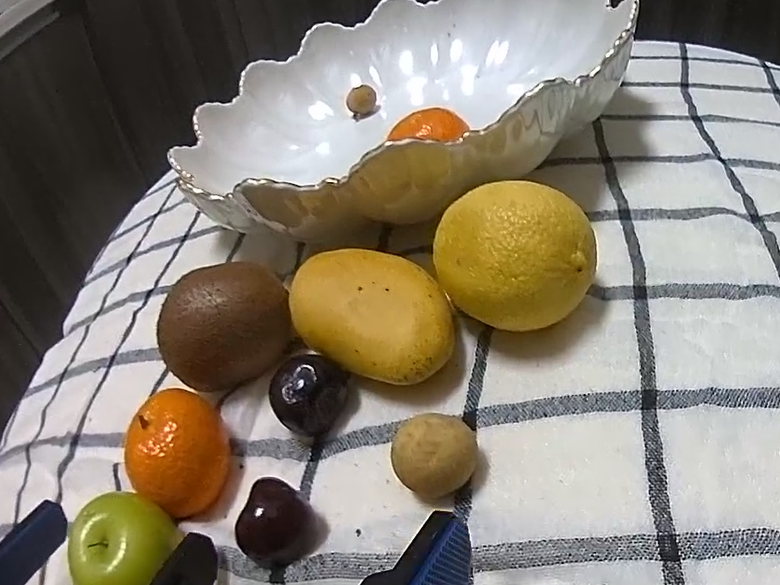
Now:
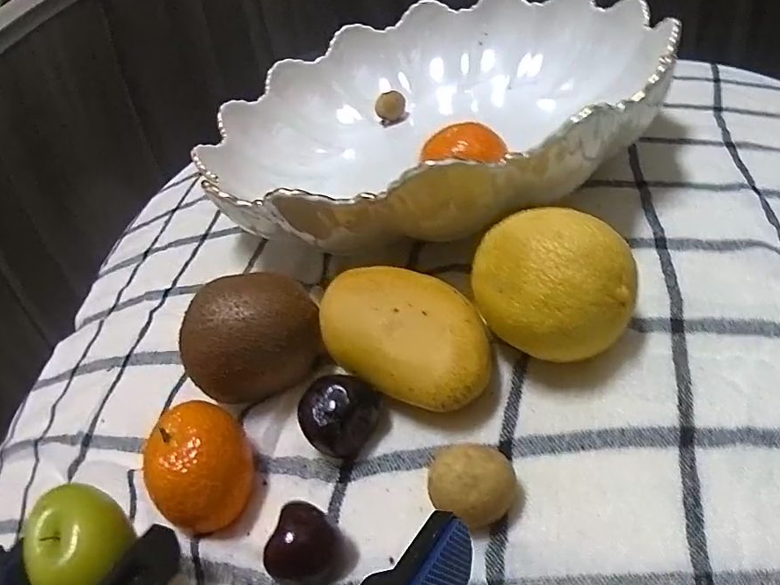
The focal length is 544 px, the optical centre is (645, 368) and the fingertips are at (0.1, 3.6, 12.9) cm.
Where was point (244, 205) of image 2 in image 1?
[217, 199]
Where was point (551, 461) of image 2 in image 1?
[514, 429]
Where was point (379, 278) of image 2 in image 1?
[346, 260]
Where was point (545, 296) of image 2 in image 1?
[500, 264]
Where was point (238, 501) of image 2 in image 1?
[215, 484]
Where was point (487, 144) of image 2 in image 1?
[450, 127]
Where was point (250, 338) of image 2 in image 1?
[222, 324]
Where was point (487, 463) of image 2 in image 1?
[447, 430]
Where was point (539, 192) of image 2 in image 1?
[498, 169]
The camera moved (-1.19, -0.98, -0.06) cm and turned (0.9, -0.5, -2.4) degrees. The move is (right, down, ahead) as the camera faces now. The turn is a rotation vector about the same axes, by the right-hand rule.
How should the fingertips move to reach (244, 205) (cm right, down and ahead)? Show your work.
Same point in image 1: (217, 199)
Lens distortion: too large to triangulate
Depth ~ 18.0 cm
Right of the camera ~ -17.3 cm
Down from the camera ~ -7.0 cm
From the fingertips = (right, down, depth) - fingertips = (-17.3, -7.0, 18.0) - (0.1, 3.6, 12.9) = (-17.4, -10.6, 5.1) cm
Is that point where the fingertips would close? no
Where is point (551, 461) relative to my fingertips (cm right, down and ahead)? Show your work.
Same point in image 1: (514, 429)
Lens distortion: small
Corrected for the turn = (514, 429) rotated by (-0.9, 0.5, 2.4) degrees = (516, 432)
Shift in x = 516 - 551 = -35 px
Pixels from centre = 516 - 645 = -129 px
Depth = (focal length * move right - pixels from centre * move ahead) / shift = (544 * (-1.19) - (-129) * (-0.06)) / (-35) = (-647.36 - 7.74) / (-35) = -655.1 / (-35) = 18.7 cm
Right of the camera = (x - centre x) * depth / focal length = (551 - 645) * 18.7 / 544 = -3.2 cm
Down from the camera = (y - centre y) * depth / focal length = (461 - 368) * 18.7 / 544 = 3.2 cm
From the fingertips = (right, down, depth) - fingertips = (-3.2, 3.2, 18.7) - (0.1, 3.6, 12.9) = (-3.3, -0.4, 5.8) cm
Is that point where the fingertips would close? no
